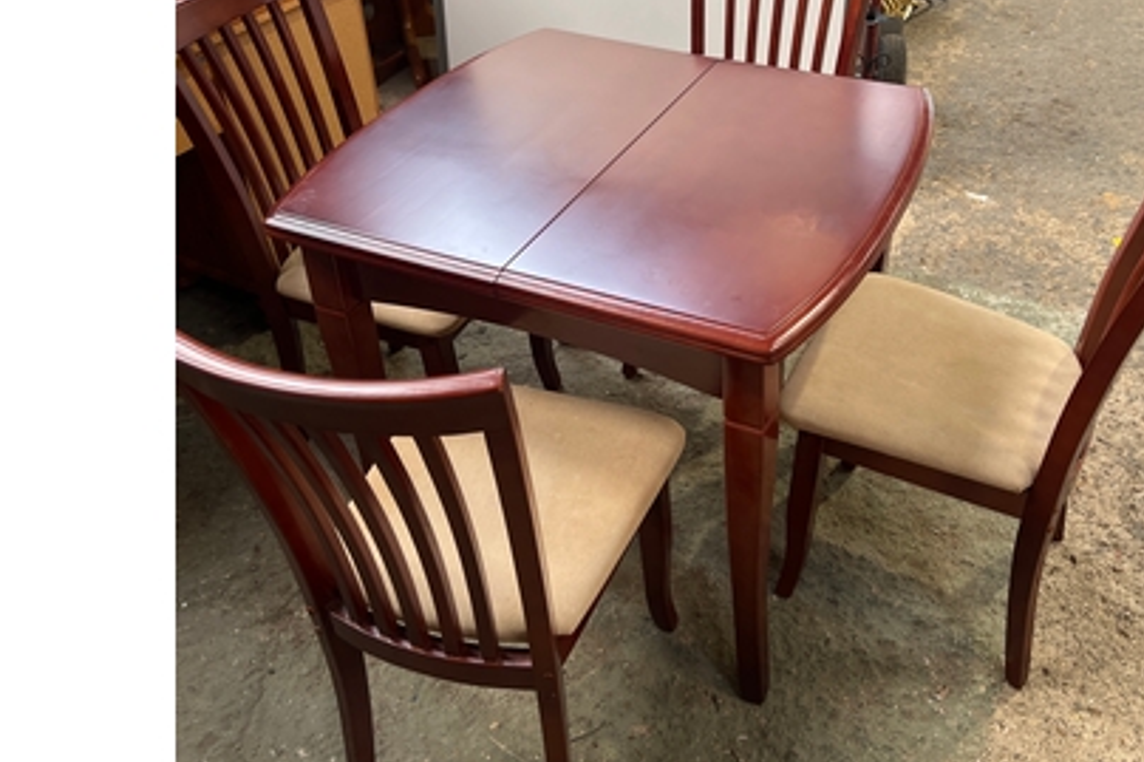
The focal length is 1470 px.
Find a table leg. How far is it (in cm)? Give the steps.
Location: (751, 511)
Opposite edges: (748, 364), (754, 703)
Span in pixels = √((754 - 748)² + (703 - 364)²) = 339 px
Actual span ≈ 48.0 cm
Depth = focal length × actual span / span in pixels = 1470 × 48.0 / 339 = 208.1 cm
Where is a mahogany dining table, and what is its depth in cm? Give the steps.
Location: (624, 230)
Opposite edges: (307, 174), (867, 270)
Span in pixels = √((867 - 307)² + (270 - 174)²) = 568 px
Actual span ≈ 83.9 cm
Depth = focal length × actual span / span in pixels = 1470 × 83.9 / 568 = 217.1 cm
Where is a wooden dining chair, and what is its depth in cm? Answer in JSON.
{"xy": [998, 375], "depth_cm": 230.2}
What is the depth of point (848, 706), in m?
2.356
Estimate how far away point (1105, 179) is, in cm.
381.1
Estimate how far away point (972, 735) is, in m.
2.313
